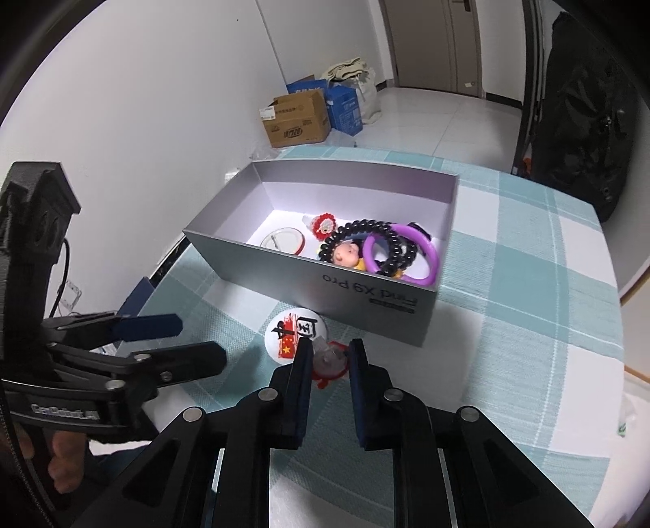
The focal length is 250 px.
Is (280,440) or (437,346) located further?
(437,346)

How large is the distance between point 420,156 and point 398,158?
0.03m

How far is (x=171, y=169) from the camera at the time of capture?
74.7 cm

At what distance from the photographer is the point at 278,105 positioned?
85.8 centimetres

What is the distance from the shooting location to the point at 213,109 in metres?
0.76

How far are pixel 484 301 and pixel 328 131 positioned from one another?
3.668 ft

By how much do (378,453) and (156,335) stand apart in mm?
173

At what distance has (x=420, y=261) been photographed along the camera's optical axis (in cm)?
17.7

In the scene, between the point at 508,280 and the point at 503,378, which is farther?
the point at 508,280

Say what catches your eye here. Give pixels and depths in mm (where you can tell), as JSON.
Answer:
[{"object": "brown carton", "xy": [298, 118], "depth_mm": 898}, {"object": "table", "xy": [528, 284], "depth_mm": 145}, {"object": "round white badge", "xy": [293, 332]}, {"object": "box", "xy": [325, 280], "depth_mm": 126}]

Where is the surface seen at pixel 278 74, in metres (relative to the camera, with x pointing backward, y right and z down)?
(-0.922, -0.267, -1.045)

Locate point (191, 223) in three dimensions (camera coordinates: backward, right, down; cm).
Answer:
(-17.0, -10.9, -4.6)

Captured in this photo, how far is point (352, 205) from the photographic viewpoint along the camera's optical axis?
0.20 metres

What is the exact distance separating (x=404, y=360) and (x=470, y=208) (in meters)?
0.16

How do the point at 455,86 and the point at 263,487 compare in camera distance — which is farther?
the point at 455,86

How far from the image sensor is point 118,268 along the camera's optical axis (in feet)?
2.26

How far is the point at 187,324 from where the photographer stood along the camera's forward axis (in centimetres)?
19.1

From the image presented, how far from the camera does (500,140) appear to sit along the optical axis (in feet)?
3.30
